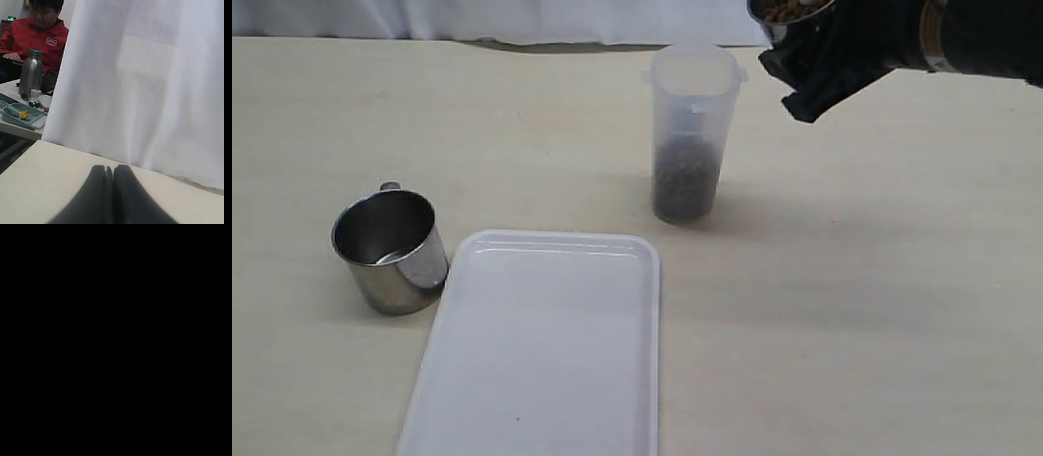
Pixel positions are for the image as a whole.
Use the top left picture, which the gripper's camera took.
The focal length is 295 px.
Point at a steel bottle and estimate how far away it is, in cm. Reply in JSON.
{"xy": [32, 71], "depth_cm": 99.1}
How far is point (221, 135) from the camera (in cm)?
62.3
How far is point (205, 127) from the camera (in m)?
0.622
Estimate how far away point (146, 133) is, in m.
0.646
